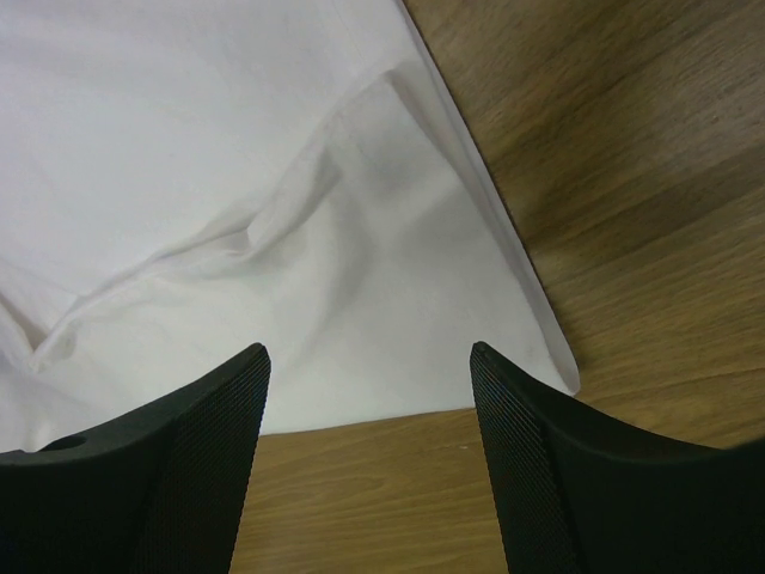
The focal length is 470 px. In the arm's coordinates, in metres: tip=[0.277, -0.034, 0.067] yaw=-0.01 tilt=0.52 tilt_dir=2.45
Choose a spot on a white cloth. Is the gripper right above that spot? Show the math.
White cloth: at (234, 173)
Going straight down, the gripper lands at: (423, 273)
Offset right in the picture ~ -0.086 m
Offset up in the picture ~ 0.032 m
Picture right, in the arm's axes = (cos(yaw), sin(yaw)) = (cos(-0.01), sin(-0.01)) = (1.000, -0.010)
Picture up, in the arm's axes = (-sin(yaw), cos(yaw)) = (0.010, 1.000)
Move = offset right * picture right + offset up * picture up = -0.086 * (1.000, -0.010) + 0.032 * (0.010, 1.000) = (-0.086, 0.033) m
Target = tip + move = (0.277, -0.034) + (-0.086, 0.033) = (0.191, -0.001) m
Distance to move = sqrt((-0.086)**2 + 0.033**2) = 0.092 m
Lined up (within 0.02 m)? 0.092 >= 0.02, so no
